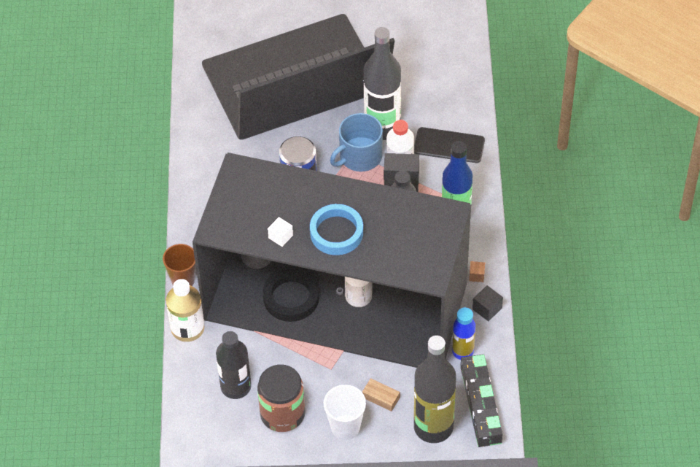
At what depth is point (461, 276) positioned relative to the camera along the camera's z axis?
3.912m

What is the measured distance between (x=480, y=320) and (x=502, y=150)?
145.9 centimetres

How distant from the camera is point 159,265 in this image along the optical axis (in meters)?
5.194

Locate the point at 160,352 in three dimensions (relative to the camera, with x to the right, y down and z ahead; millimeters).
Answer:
(-472, 295, 5047)

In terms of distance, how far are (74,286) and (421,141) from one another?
1.303 meters

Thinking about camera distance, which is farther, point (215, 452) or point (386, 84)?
point (386, 84)

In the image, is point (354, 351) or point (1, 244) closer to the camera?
point (354, 351)

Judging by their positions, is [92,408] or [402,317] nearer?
[402,317]

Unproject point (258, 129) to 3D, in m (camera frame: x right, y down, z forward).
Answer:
(-0.191, -0.217, 4.233)

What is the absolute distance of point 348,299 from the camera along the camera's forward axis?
399.9 centimetres

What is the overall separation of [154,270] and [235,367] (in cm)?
142.5

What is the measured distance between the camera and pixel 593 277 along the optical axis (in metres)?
5.152

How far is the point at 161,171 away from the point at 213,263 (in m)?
1.447

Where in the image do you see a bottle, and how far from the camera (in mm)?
(233, 366), 3795 mm

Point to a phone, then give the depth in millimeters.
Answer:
[443, 141], 4227 millimeters

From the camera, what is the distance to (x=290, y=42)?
4.380m

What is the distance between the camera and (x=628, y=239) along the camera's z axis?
17.112ft

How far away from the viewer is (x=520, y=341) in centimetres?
504.7

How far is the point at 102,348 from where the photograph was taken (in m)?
5.056
